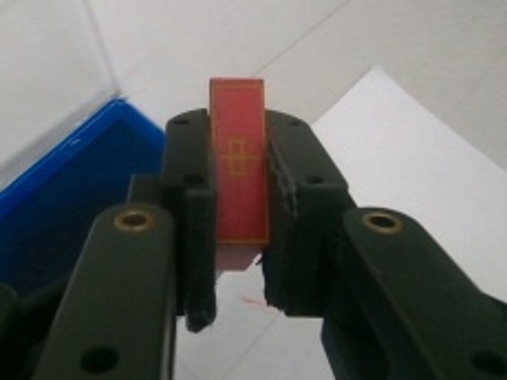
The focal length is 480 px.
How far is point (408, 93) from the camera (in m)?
0.268
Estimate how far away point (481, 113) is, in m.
0.269
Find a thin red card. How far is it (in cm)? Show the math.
Pixel: (239, 160)
Edge pixels: (236, 77), (242, 267)
Size in the image = √((242 - 236)² + (267 - 77)²) = 190 px
True size ≈ 4.3 cm
Depth = focal length × true size / size in the image = 480 × 4.3 / 190 = 10.9 cm
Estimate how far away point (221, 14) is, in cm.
27.6
